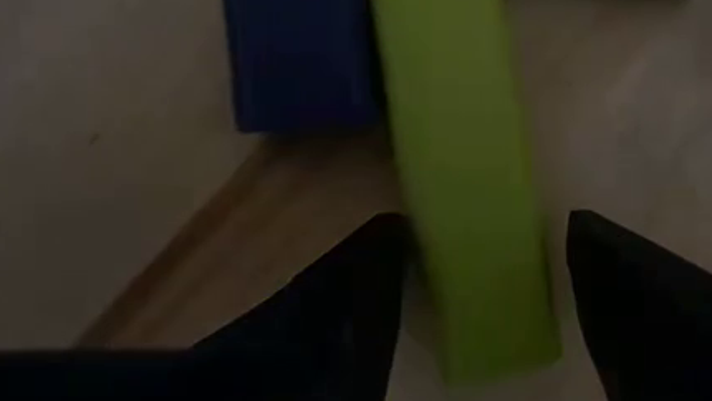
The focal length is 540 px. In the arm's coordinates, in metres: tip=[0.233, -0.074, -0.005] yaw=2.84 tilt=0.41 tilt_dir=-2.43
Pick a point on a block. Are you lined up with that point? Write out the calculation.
Block: pixel (456, 113)
Where the gripper would land: (485, 235)
Error right in the picture ≈ -0.010 m
Error up in the picture ≈ 0.024 m
Picture right, in the arm's axes = (cos(yaw), sin(yaw)) = (cos(2.84), sin(2.84)) = (-0.955, 0.297)
Picture up, in the arm's axes = (-sin(yaw), cos(yaw)) = (-0.297, -0.955)
Move = error right * picture right + error up * picture up = -0.010 * (-0.955, 0.297) + 0.024 * (-0.297, -0.955) = (0.002, -0.026) m
Target = tip + move = (0.233, -0.074) + (0.002, -0.026) = (0.235, -0.100) m
Distance to move = sqrt(0.002^2 + (-0.026)^2) = 0.026 m
Lined up (within 0.02 m)? 0.026 >= 0.02, so no
